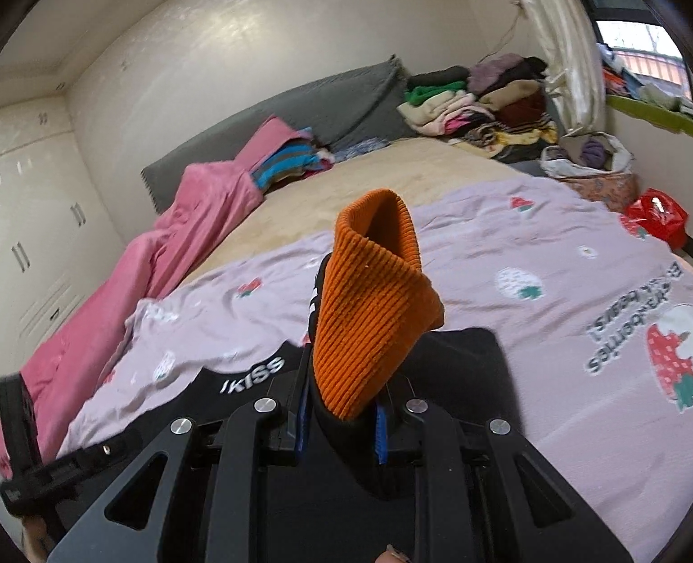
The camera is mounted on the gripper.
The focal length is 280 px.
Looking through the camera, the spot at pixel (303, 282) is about 19.6 in away.
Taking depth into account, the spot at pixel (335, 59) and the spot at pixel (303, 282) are 78.3 in apart.
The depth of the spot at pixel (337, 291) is 3.0 in.
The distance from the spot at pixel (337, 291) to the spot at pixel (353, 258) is 0.4 in.
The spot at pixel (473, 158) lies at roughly 33.8 in from the camera.
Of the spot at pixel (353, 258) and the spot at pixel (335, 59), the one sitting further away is the spot at pixel (335, 59).
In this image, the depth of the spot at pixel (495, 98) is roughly 44.8 in.
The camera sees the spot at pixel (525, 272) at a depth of 13.0 in.
